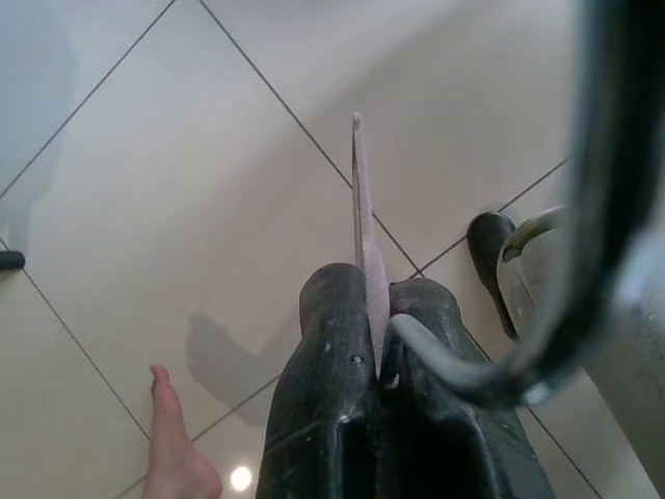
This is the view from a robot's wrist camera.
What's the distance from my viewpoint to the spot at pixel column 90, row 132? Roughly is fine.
~70 cm
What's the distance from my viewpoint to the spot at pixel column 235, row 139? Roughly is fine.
~65 cm
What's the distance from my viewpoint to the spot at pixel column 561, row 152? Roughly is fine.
~57 cm
